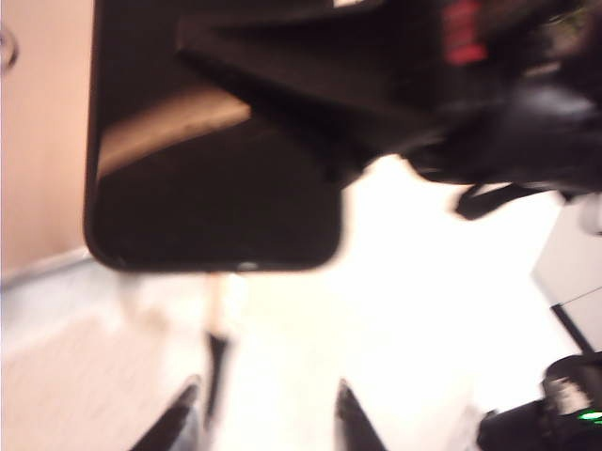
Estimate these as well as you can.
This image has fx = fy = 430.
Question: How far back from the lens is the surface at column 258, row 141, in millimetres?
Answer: 136 millimetres or so.

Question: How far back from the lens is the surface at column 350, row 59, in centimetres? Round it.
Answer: The camera is 14 centimetres from the surface at column 350, row 59.

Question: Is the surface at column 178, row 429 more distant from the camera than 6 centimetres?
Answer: yes

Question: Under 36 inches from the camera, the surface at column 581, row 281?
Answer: no

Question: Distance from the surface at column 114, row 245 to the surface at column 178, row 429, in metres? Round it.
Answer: About 0.06 metres apart.

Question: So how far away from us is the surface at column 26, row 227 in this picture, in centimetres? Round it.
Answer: Somewhere near 17 centimetres.

